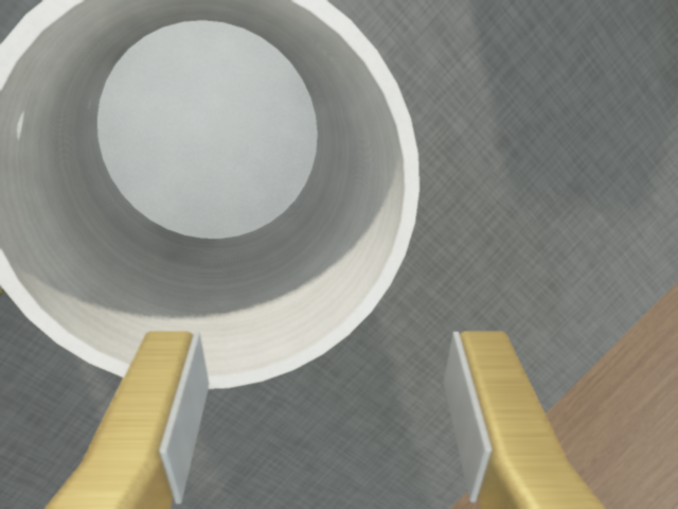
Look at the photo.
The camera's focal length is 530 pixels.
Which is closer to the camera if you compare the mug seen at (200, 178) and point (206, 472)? The mug seen at (200, 178).
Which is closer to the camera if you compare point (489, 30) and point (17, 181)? Point (17, 181).
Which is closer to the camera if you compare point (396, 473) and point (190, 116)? Point (190, 116).
